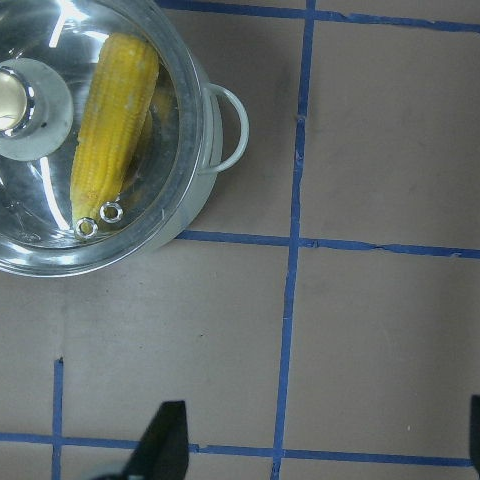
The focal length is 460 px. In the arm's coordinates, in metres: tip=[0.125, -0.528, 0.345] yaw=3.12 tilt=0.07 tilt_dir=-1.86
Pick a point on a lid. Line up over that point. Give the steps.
Lid: pixel (90, 59)
Going straight down, the gripper lands at: (297, 286)
Offset right in the picture: about -0.195 m
Offset up in the picture: about 0.229 m
Picture right, in the arm's axes = (cos(yaw), sin(yaw)) = (cos(3.12), sin(3.12)) = (-1.000, 0.022)
Picture up, in the arm's axes = (-sin(yaw), cos(yaw)) = (-0.022, -1.000)
Move = offset right * picture right + offset up * picture up = -0.195 * (-1.000, 0.022) + 0.229 * (-0.022, -1.000) = (0.190, -0.233) m
New position = tip + move = (0.125, -0.528) + (0.190, -0.233) = (0.315, -0.761) m
Length of the move = sqrt(0.190^2 + (-0.233)^2) = 0.301 m
Lined up to begin with (within 0.02 m)? 0.301 >= 0.02, so no
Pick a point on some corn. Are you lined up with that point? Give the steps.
Corn: pixel (125, 75)
Going straight down, the gripper lands at: (297, 286)
Offset right in the picture: about -0.145 m
Offset up in the picture: about 0.196 m
Picture right, in the arm's axes = (cos(yaw), sin(yaw)) = (cos(3.12), sin(3.12)) = (-1.000, 0.022)
Picture up, in the arm's axes = (-sin(yaw), cos(yaw)) = (-0.022, -1.000)
Move = offset right * picture right + offset up * picture up = -0.145 * (-1.000, 0.022) + 0.196 * (-0.022, -1.000) = (0.141, -0.199) m
New position = tip + move = (0.125, -0.528) + (0.141, -0.199) = (0.266, -0.727) m
Length of the move = sqrt(0.141^2 + (-0.199)^2) = 0.244 m
Lined up (within 0.02 m)? 0.244 >= 0.02, so no
